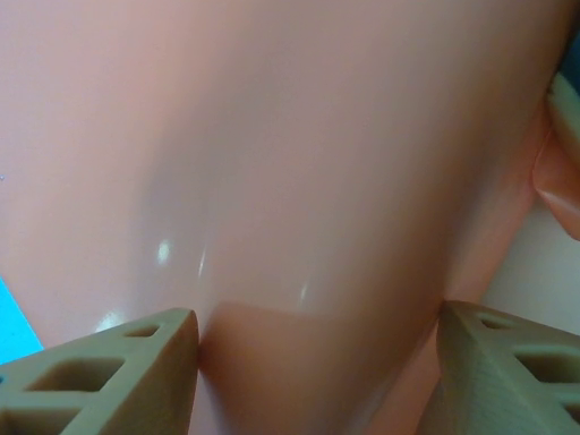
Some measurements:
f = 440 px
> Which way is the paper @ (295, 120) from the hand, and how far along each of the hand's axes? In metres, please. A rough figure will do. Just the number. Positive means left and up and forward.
[+0.00, +0.04, +0.01]
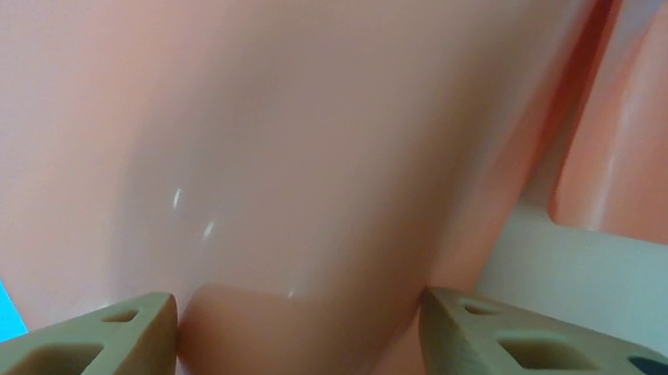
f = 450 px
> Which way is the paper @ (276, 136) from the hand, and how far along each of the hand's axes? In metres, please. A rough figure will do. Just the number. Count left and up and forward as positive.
[+0.00, +0.04, +0.01]
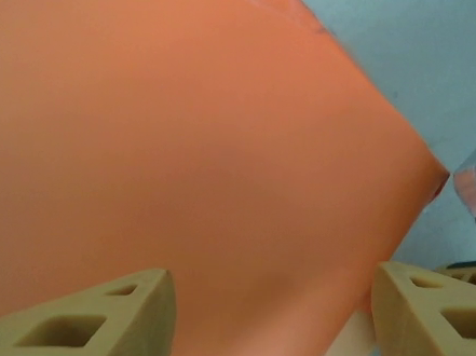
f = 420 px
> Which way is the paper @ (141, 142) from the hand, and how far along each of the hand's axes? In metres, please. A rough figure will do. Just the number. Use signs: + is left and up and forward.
[+0.04, +0.01, +0.04]
